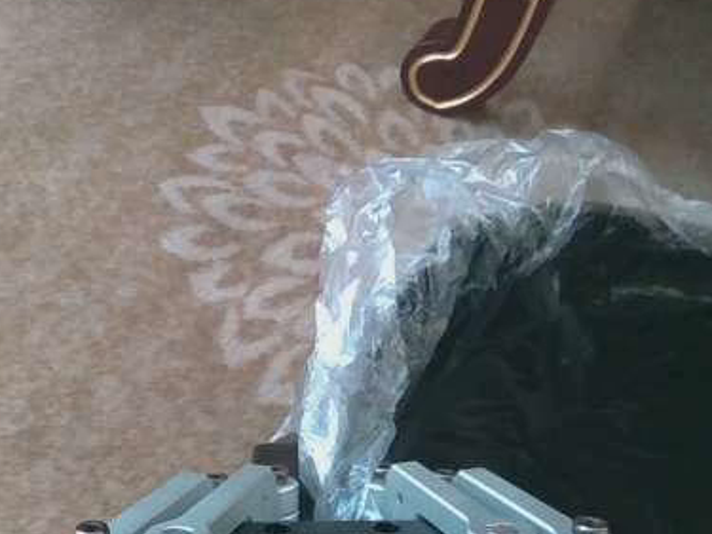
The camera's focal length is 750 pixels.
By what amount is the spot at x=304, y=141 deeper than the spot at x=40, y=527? 10 inches
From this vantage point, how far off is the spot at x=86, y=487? 16 inches
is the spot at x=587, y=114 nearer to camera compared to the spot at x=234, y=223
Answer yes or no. No
